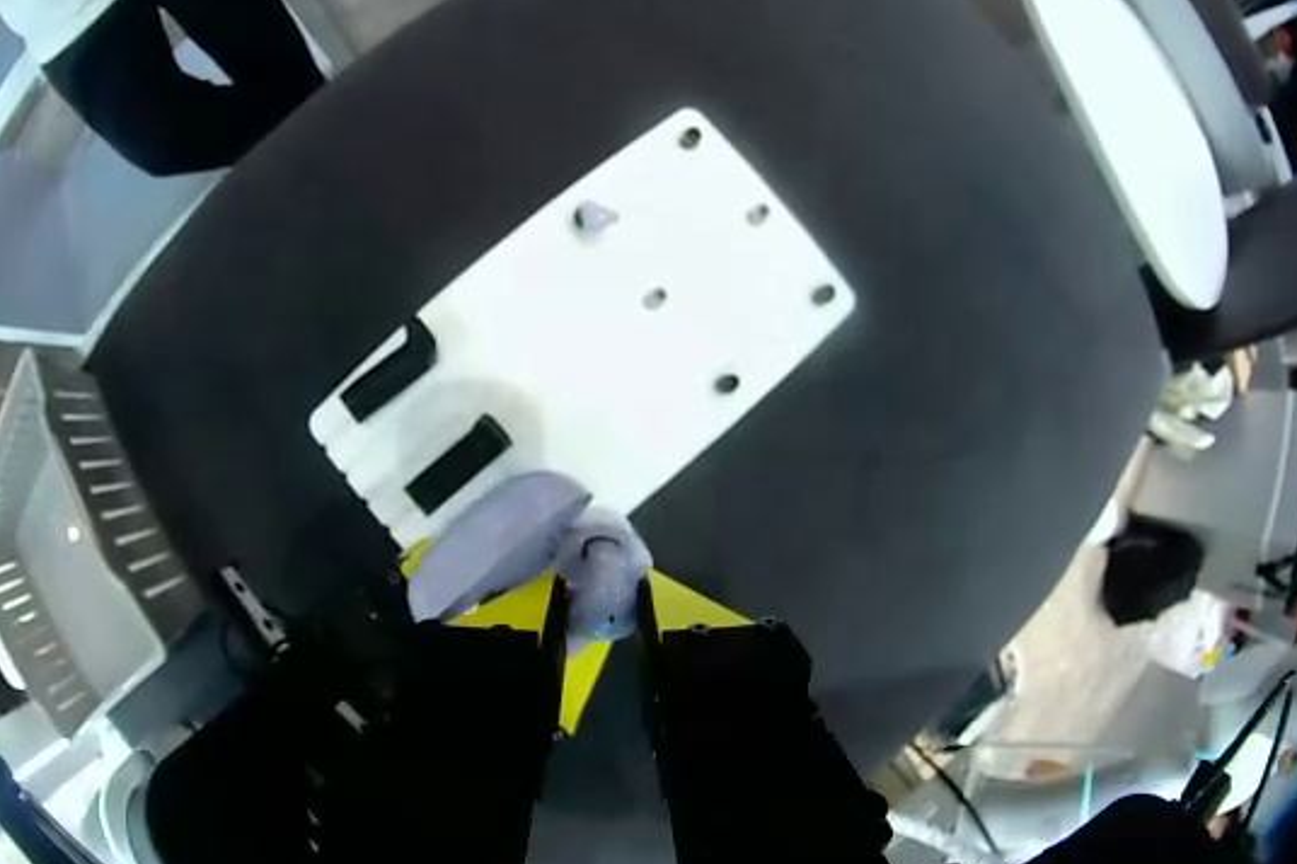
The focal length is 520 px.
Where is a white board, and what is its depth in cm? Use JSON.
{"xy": [596, 340], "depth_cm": 27.0}
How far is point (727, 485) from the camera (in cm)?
28.0
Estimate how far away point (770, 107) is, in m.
0.28
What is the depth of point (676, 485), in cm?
27.8
